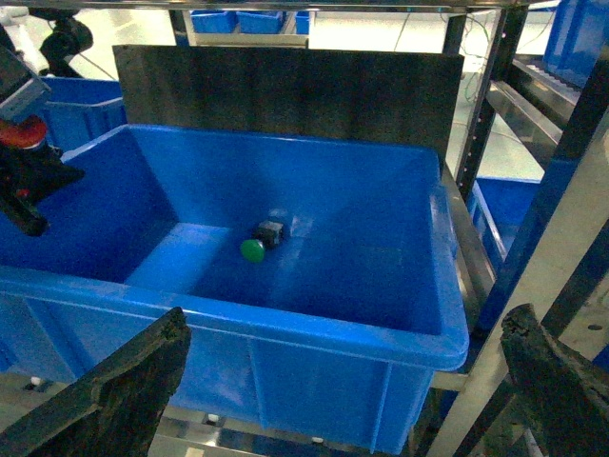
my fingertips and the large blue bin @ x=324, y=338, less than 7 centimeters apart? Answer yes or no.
no
